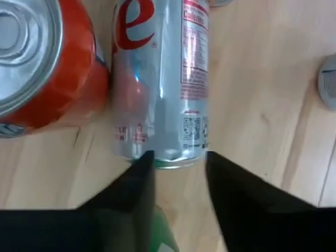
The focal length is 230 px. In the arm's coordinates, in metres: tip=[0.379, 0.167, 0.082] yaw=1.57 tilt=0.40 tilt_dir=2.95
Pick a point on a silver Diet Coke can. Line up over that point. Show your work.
Silver Diet Coke can: at (166, 83)
Where the gripper would land: (180, 158)
Offset right in the picture ≈ -0.008 m
Offset up in the picture ≈ 0.042 m
Picture right, in the arm's axes = (cos(yaw), sin(yaw)) = (cos(1.57), sin(1.57)) = (0.001, 1.000)
Picture up, in the arm's axes = (-sin(yaw), cos(yaw)) = (-1.000, 0.001)
Move = offset right × picture right + offset up × picture up = -0.008 × (0.001, 1.000) + 0.042 × (-1.000, 0.001) = (-0.042, -0.008) m
Goal = tip + move = (0.379, 0.167) + (-0.042, -0.008) = (0.337, 0.159) m
Length of the move = √((-0.042)² + (-0.008)²) = 0.043 m
Lined up before the move (within 0.02 m)? 0.043 ≥ 0.02, so no
